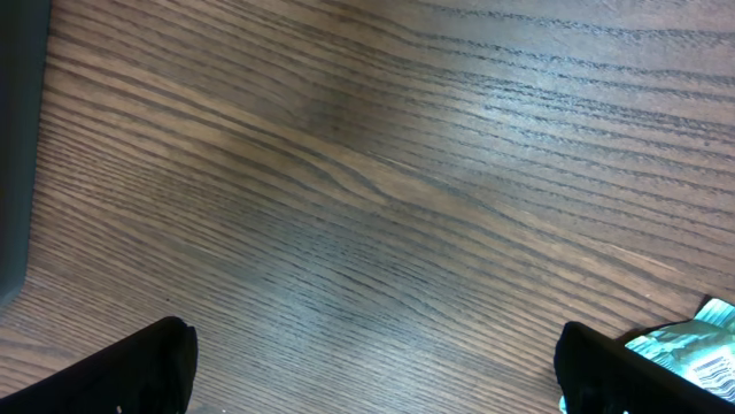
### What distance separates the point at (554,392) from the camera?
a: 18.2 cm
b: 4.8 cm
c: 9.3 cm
a

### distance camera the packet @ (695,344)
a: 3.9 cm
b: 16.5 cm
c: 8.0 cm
b

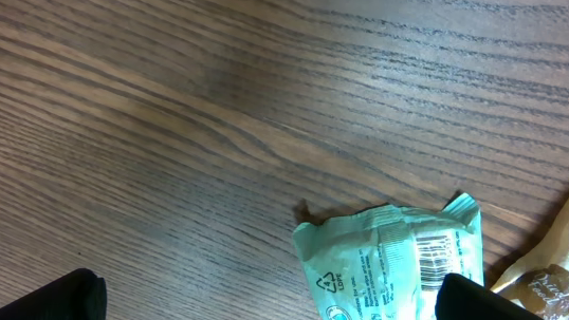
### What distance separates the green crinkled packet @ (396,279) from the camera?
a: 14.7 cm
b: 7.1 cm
a

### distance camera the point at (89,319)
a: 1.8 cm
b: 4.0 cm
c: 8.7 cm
c

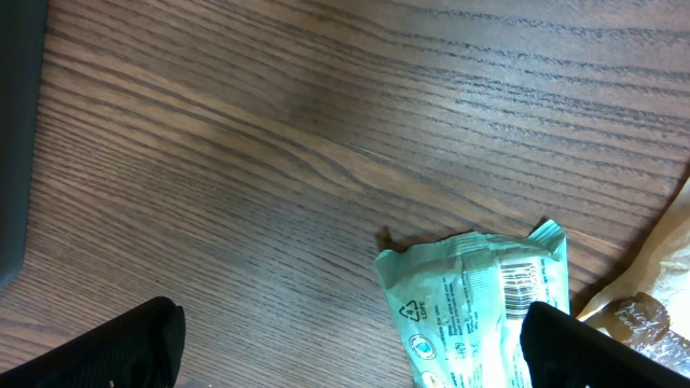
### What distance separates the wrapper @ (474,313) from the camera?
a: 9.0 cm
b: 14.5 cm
b

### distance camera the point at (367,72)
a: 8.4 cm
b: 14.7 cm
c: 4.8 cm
b

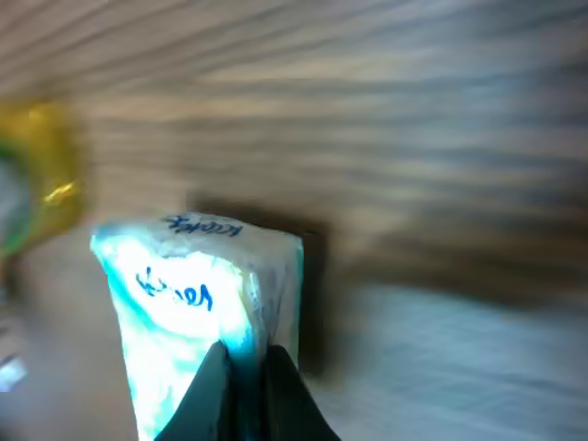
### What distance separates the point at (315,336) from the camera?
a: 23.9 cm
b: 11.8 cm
b

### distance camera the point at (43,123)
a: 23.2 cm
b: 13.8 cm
b

